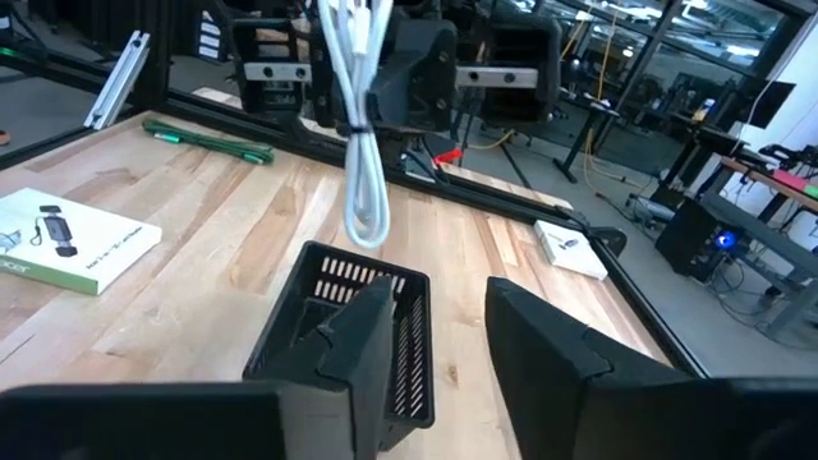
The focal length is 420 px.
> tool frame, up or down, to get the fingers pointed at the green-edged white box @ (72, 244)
down
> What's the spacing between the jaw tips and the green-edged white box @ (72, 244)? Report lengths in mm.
339
